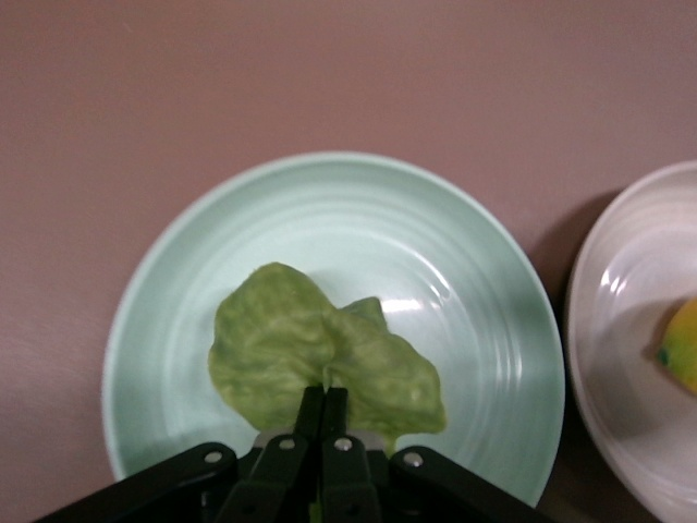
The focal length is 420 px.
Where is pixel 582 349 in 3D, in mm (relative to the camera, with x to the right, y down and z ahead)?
(113, 41, 206)

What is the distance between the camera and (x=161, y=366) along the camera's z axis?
177mm

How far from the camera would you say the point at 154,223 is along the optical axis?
7.80 inches

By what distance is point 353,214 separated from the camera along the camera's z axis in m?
0.202

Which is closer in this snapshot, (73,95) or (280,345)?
(280,345)

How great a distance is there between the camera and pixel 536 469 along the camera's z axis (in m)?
0.183

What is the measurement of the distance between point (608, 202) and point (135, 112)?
25.6cm

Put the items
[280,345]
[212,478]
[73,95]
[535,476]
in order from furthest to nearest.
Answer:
[73,95], [535,476], [280,345], [212,478]

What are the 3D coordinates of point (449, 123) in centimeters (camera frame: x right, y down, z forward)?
(5.3, -7.8, 22.9)

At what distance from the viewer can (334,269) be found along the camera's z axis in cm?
20.0

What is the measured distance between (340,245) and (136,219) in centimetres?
9.6

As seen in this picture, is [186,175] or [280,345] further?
[186,175]

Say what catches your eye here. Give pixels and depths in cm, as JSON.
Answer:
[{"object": "mint green plate", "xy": [436, 251], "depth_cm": 20.7}, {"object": "lettuce", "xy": [322, 355], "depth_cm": 16.2}]

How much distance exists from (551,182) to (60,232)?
250 millimetres

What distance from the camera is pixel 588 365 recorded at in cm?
20.7

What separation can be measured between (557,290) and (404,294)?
0.283 feet

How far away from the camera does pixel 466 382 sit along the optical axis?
0.654 ft

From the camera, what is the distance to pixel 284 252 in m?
0.197
